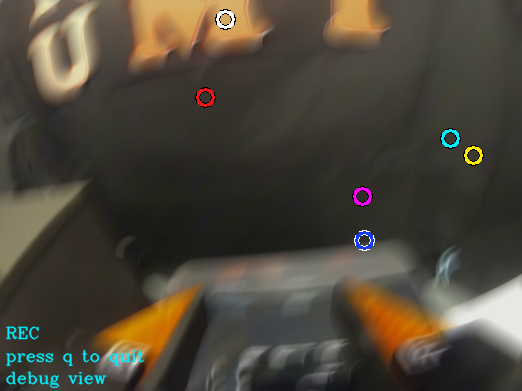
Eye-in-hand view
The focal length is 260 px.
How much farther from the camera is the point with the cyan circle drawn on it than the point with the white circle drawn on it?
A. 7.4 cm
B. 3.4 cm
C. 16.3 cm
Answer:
C
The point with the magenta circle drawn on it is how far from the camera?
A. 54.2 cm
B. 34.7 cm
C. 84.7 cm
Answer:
C
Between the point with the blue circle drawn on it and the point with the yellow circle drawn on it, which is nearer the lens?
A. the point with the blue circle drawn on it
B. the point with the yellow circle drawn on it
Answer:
B
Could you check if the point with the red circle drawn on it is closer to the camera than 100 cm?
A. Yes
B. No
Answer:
A
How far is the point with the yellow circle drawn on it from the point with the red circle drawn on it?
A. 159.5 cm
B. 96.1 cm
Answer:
B
